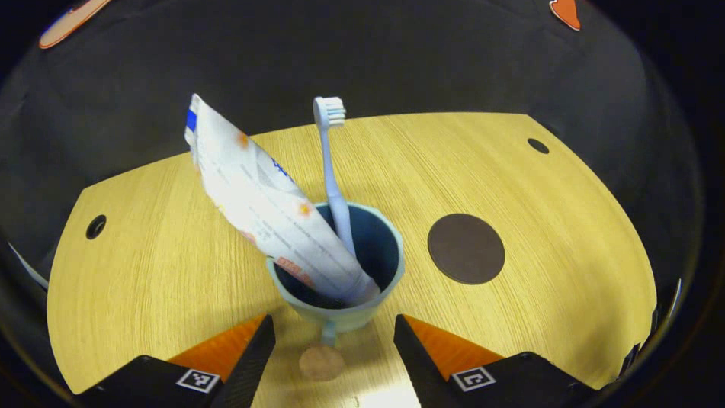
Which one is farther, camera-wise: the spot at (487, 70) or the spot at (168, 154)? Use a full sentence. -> From the camera's viewpoint, the farther of the spot at (487, 70) and the spot at (168, 154) is the spot at (487, 70).
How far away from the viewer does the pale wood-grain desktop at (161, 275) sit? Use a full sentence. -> From where the picture was taken, the pale wood-grain desktop at (161, 275) is about 224 mm away.
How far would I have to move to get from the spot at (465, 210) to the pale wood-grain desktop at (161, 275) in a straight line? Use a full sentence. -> A straight line from the spot at (465, 210) to the pale wood-grain desktop at (161, 275) would be 417 mm long.
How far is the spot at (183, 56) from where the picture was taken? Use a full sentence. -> The range from the camera to the spot at (183, 56) is 215 mm.
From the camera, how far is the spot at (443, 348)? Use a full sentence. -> The distance between the lens and the spot at (443, 348) is 97 mm.
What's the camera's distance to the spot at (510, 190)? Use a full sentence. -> The spot at (510, 190) sits 340 mm from the camera.
